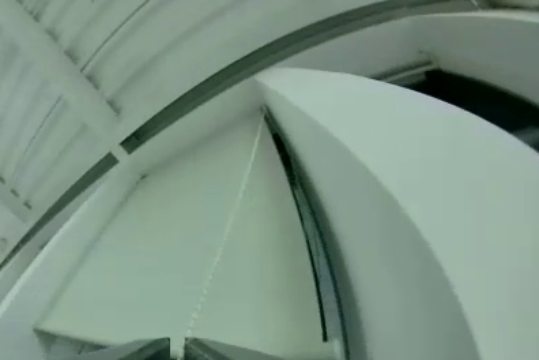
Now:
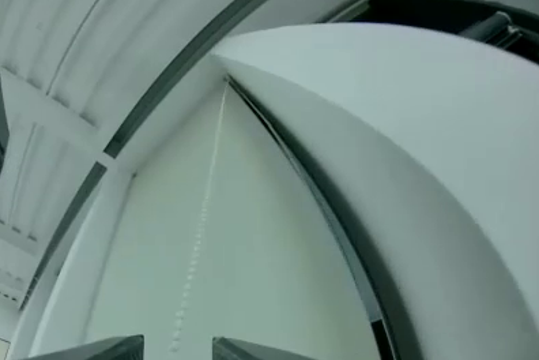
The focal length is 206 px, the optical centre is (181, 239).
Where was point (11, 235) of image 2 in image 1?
[8, 196]
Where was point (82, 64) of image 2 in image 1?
[124, 51]
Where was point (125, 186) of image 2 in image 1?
[131, 184]
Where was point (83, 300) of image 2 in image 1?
[52, 294]
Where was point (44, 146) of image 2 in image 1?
[64, 120]
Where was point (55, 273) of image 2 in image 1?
[39, 247]
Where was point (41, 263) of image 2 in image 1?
[29, 232]
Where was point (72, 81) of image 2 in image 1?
[110, 65]
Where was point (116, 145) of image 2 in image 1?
[134, 141]
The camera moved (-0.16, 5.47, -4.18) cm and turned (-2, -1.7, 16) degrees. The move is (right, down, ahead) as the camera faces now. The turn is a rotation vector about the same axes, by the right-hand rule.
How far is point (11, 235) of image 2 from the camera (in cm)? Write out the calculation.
Match in image 1: (8, 196)
Lens distortion: too large to triangulate
Depth by eye ≈ 212.0 cm
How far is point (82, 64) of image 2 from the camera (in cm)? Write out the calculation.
Match in image 1: (124, 51)
Lens distortion: too large to triangulate
Depth by eye ≈ 94.0 cm
